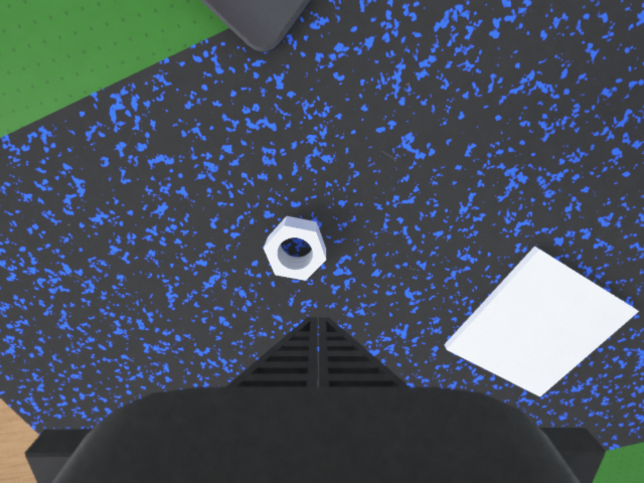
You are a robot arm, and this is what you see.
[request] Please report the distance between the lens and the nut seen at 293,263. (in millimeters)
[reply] 205 mm.
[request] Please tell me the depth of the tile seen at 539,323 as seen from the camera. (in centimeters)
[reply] 22.7 cm.
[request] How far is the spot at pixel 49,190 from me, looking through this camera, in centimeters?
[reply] 19.6 cm.
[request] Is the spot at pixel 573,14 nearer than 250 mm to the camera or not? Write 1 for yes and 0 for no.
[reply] 1
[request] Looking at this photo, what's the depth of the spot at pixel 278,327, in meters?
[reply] 0.235 m.
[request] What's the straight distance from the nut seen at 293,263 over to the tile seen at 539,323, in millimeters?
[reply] 174 mm.
